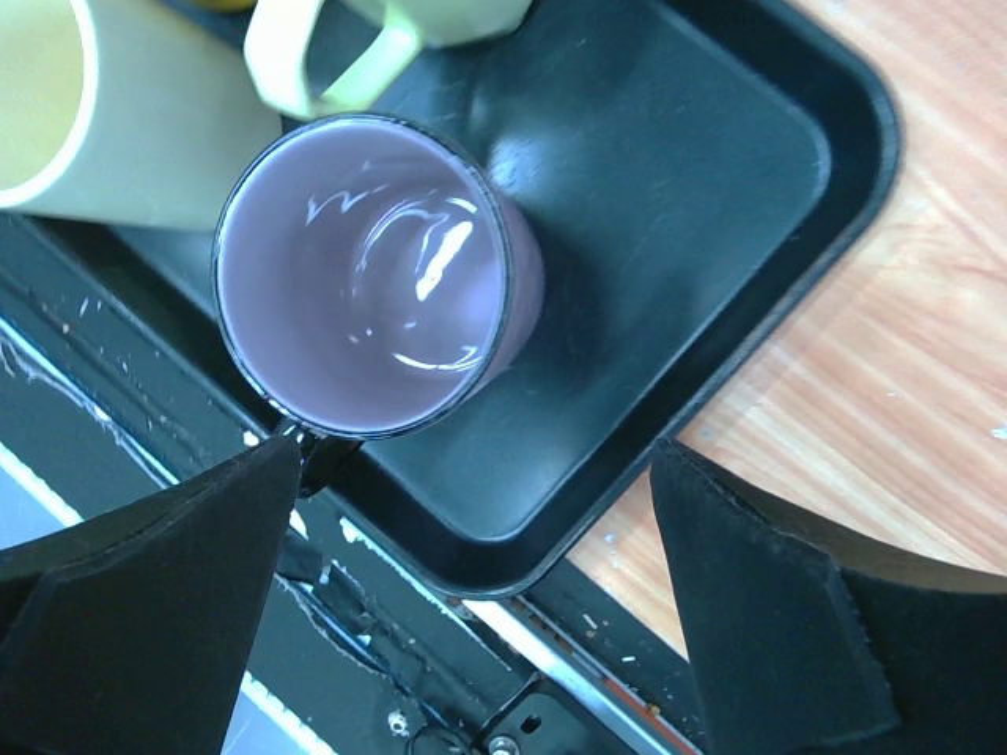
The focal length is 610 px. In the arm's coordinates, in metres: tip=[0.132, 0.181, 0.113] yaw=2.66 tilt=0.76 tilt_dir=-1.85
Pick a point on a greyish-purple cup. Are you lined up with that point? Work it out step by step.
Greyish-purple cup: at (379, 279)
Where the gripper would land if lowered vertically: (531, 390)
Error right in the image ≈ -0.062 m
Error up in the image ≈ 0.045 m
Image right, in the arm's axes = (cos(yaw), sin(yaw)) = (cos(2.66), sin(2.66)) = (-0.886, 0.463)
Image up, in the arm's axes = (-sin(yaw), cos(yaw)) = (-0.463, -0.886)
Move = error right * image right + error up * image up = -0.062 * (-0.886, 0.463) + 0.045 * (-0.463, -0.886) = (0.034, -0.069) m
Goal = tip + move = (0.132, 0.181) + (0.034, -0.069) = (0.166, 0.112) m
Length of the move = sqrt(0.034^2 + (-0.069)^2) = 0.077 m
Lined up (within 0.02 m)? 0.077 >= 0.02, so no
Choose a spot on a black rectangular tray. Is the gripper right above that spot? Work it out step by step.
Black rectangular tray: at (694, 150)
Where the gripper would land if lowered vertically: (531, 390)
Error right in the image ≈ 0.061 m
Error up in the image ≈ 0.091 m
Image right, in the arm's axes = (cos(yaw), sin(yaw)) = (cos(2.66), sin(2.66)) = (-0.886, 0.463)
Image up, in the arm's axes = (-sin(yaw), cos(yaw)) = (-0.463, -0.886)
Move = error right * image right + error up * image up = 0.061 * (-0.886, 0.463) + 0.091 * (-0.463, -0.886) = (-0.096, -0.052) m
Goal = tip + move = (0.132, 0.181) + (-0.096, -0.052) = (0.036, 0.129) m
Length of the move = sqrt((-0.096)^2 + (-0.052)^2) = 0.109 m
Lined up (within 0.02 m)? 0.109 >= 0.02, so no
